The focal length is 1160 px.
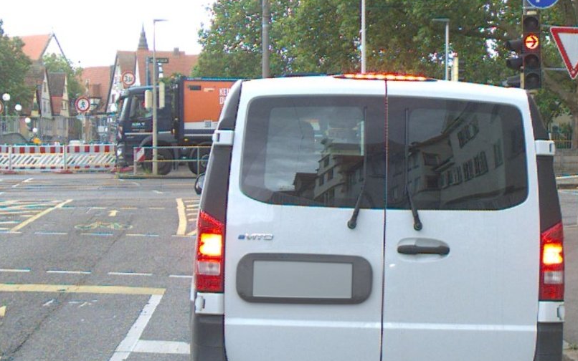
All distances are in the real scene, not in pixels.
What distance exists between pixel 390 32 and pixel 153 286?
38.4 metres

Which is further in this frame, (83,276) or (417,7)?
(417,7)

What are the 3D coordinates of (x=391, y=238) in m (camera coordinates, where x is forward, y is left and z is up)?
(5.43, -0.48, -0.26)

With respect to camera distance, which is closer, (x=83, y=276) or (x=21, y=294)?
(x=21, y=294)

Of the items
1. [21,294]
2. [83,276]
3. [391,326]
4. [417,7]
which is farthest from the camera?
[417,7]

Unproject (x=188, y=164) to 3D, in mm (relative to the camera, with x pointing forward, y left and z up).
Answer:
(41970, 3635, 555)

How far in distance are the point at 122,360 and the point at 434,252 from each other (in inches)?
144

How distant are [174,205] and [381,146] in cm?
1955

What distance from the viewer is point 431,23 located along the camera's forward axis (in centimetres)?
4199

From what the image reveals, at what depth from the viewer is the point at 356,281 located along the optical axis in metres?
5.50

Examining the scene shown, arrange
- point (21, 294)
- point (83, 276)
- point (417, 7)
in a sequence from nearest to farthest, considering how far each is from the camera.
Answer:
1. point (21, 294)
2. point (83, 276)
3. point (417, 7)

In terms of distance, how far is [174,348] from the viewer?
8917 millimetres

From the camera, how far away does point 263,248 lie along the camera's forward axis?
5438 mm

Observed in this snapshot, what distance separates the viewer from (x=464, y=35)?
160 feet

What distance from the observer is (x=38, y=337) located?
30.4 ft

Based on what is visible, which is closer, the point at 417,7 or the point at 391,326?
the point at 391,326

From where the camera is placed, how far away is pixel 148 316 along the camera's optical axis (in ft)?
34.1

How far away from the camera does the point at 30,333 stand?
950cm

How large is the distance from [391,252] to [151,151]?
33.7m

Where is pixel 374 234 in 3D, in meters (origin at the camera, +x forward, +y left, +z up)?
(5.42, -0.40, -0.24)

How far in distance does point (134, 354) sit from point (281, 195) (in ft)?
11.7

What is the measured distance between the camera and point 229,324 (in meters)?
5.36

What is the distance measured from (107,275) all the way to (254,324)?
779cm
